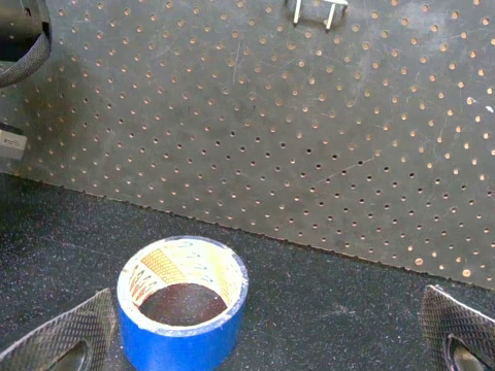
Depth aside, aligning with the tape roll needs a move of 5 centimetres to the left and 10 centimetres down.
